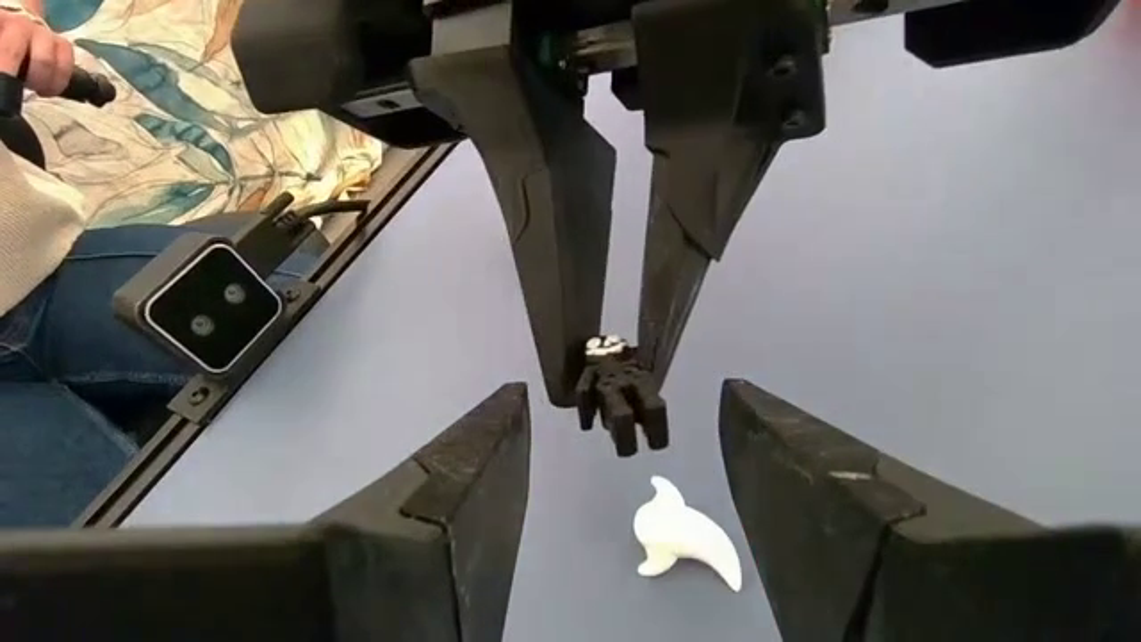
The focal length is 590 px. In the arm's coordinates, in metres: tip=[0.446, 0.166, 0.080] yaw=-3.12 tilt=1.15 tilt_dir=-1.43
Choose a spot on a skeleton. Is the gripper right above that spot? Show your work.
Skeleton: at (623, 414)
Going straight down, the gripper lands at: (626, 420)
Error right in the picture ≈ 0.000 m
Error up in the picture ≈ -0.001 m
Picture right, in the arm's axes = (cos(yaw), sin(yaw)) = (cos(-3.12), sin(-3.12)) = (-1.000, -0.022)
Picture up, in the arm's axes = (-sin(yaw), cos(yaw)) = (0.022, -1.000)
Move = error right × picture right + error up × picture up = 0.000 × (-1.000, -0.022) + (-0.001) × (0.022, -1.000) = (0.000, 0.001) m
New position = tip + move = (0.446, 0.166) + (0.000, 0.001) = (0.446, 0.167) m
Length of the move = √(0.000² + 0.001²) = 0.001 m
Lined up (within 0.02 m)? 0.001 < 0.02, so yes
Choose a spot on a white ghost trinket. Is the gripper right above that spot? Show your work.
White ghost trinket: at (687, 537)
Going straight down, the gripper lands at: (626, 420)
Error right in the picture ≈ 0.005 m
Error up in the picture ≈ 0.007 m (measured in the arm's xy plane; from this camera angle, the point appears below the landing spot)
Picture right, in the arm's axes = (cos(yaw), sin(yaw)) = (cos(-3.12), sin(-3.12)) = (-1.000, -0.022)
Picture up, in the arm's axes = (-sin(yaw), cos(yaw)) = (0.022, -1.000)
Move = error right × picture right + error up × picture up = 0.005 × (-1.000, -0.022) + 0.007 × (0.022, -1.000) = (-0.005, -0.007) m
New position = tip + move = (0.446, 0.166) + (-0.005, -0.007) = (0.441, 0.159) m
Length of the move = √((-0.005)² + (-0.007)²) = 0.009 m
Lined up (within 0.02 m)? 0.009 < 0.02, so yes
